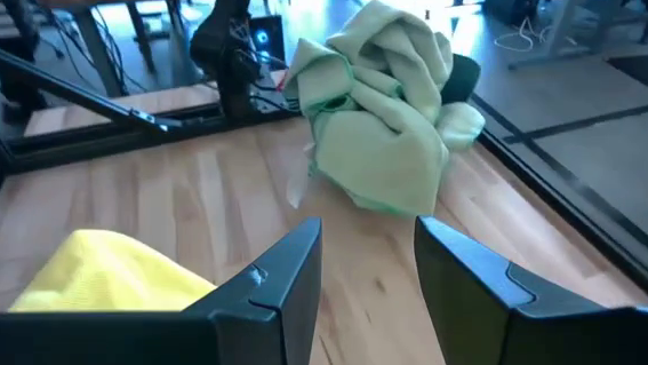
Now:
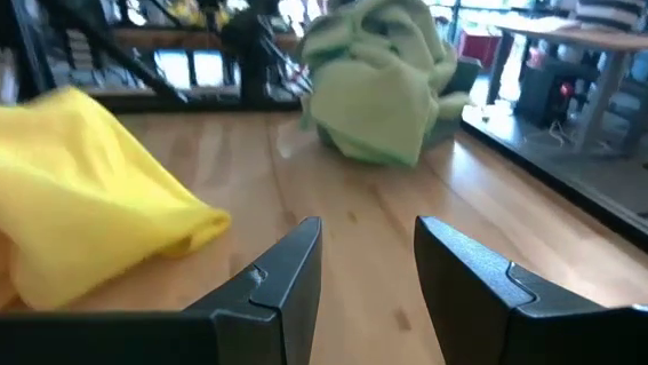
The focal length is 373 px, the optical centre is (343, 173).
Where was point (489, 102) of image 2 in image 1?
[457, 2]
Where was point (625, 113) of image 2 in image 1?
[594, 7]
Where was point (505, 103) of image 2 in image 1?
[474, 0]
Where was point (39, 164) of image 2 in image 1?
hidden
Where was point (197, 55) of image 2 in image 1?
[140, 4]
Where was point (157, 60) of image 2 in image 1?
[96, 16]
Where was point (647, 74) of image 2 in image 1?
out of view
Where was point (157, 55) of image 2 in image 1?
[95, 11]
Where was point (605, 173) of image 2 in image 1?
[572, 74]
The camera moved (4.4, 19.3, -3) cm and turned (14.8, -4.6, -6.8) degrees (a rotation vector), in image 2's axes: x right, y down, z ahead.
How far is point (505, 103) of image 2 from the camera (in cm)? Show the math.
Same point in image 1: (474, 0)
Lens distortion: small
Without the rotation = (474, 0) rotated by (-14.8, 4.6, 6.8) degrees = (511, 120)
Disparity in y = 120 - 103 = 17 px
Pixels from centre = 120 - 173 = -53 px
Depth = (focal length * move down - pixels from centre * move ahead) / disparity = (373 * 19.3 - (-53) * (-3)) / 17 = (7198.9 - 159) / 17 = 7039.9 / 17 = 414.1 cm
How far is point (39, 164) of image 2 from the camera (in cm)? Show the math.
Same point in image 1: hidden, so can't triangulate
Depth ~ 27.3 cm
